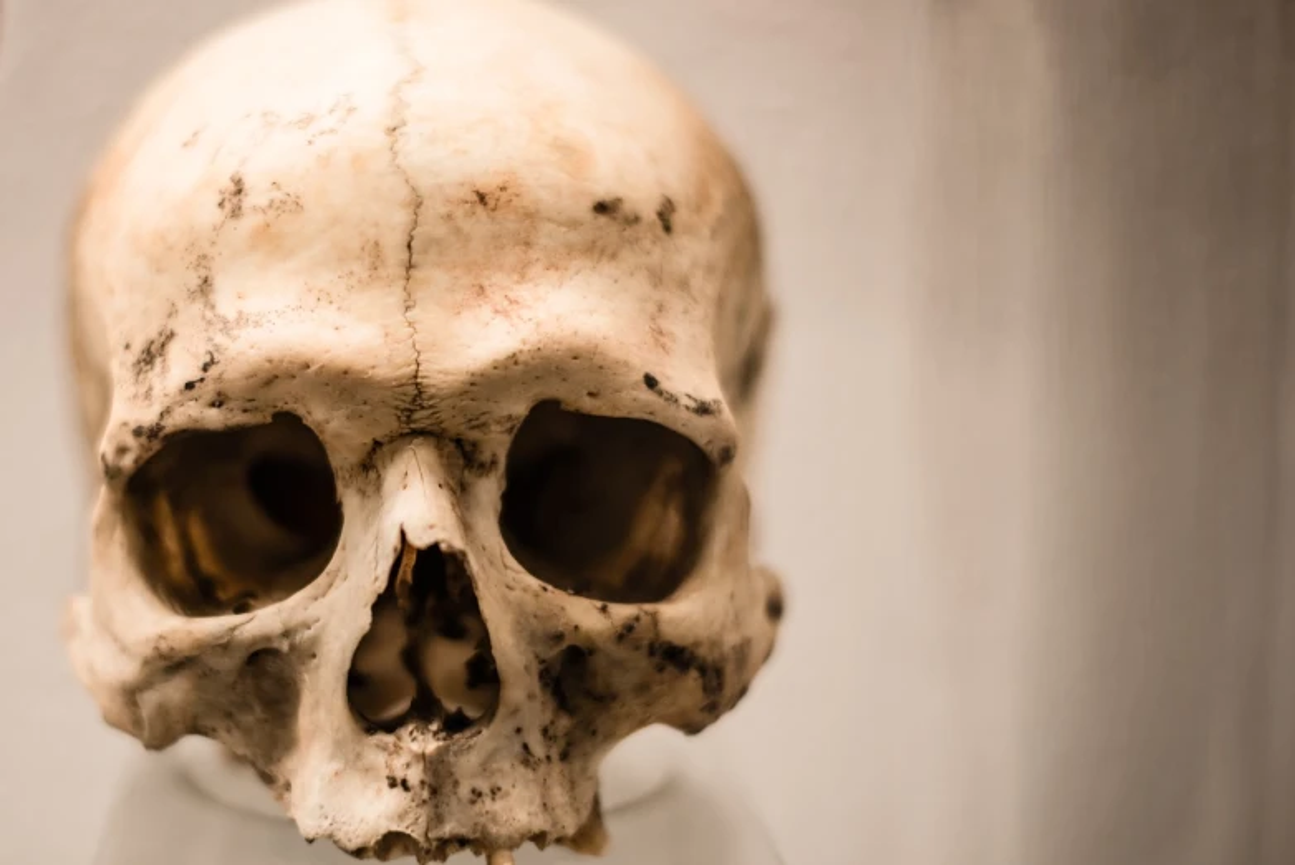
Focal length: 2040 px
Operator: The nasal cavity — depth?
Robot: 360 millimeters
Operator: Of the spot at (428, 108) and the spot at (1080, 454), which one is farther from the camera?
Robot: The spot at (1080, 454)
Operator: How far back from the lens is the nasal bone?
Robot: 356 millimeters
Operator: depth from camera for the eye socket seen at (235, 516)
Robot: 399 millimeters
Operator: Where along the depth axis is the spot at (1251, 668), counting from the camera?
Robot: 471 millimeters
